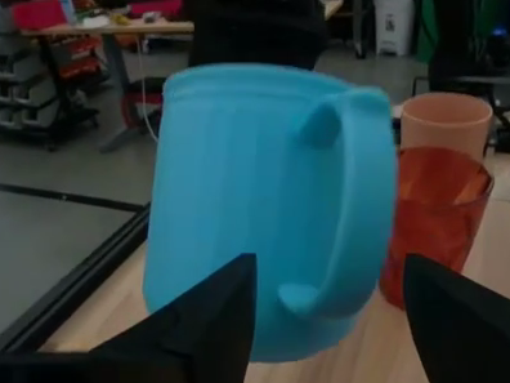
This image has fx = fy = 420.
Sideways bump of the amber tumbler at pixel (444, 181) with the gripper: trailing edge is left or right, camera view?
Left
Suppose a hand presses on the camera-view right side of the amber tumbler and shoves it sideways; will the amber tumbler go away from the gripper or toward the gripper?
Toward the gripper
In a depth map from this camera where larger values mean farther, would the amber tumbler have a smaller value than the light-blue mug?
No
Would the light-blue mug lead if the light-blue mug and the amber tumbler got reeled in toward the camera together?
Yes
